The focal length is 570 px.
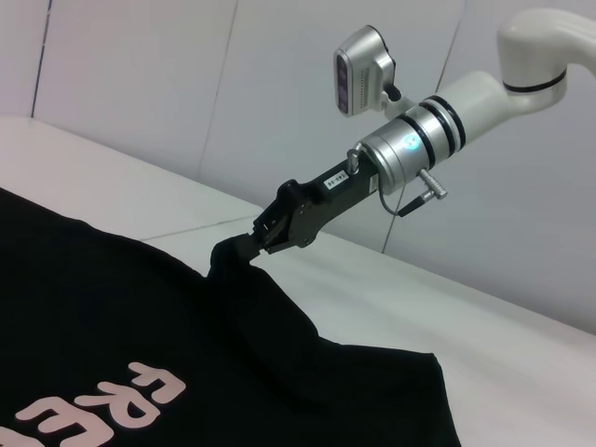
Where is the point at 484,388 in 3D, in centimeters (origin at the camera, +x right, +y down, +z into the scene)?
(17.5, 14.7, 51.9)

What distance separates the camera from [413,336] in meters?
0.591

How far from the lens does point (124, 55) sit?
996mm

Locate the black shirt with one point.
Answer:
(141, 308)

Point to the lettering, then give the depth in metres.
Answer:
(113, 410), 0.346 metres

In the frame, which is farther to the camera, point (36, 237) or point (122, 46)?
point (122, 46)

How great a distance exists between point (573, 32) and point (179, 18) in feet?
2.169

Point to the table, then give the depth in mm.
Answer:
(484, 354), 595 mm

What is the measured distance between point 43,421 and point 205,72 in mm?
723

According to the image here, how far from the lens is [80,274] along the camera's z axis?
50.8cm

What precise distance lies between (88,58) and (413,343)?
78.2cm

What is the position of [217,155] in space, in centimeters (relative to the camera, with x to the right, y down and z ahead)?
(-12.6, -12.3, 96.5)

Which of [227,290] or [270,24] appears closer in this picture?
[227,290]

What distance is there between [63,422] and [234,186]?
666 mm

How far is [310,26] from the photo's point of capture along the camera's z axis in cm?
86.3

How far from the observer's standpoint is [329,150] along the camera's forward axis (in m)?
0.888

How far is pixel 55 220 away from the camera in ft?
2.013

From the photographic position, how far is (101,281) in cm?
50.6

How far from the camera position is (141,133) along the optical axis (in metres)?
1.014
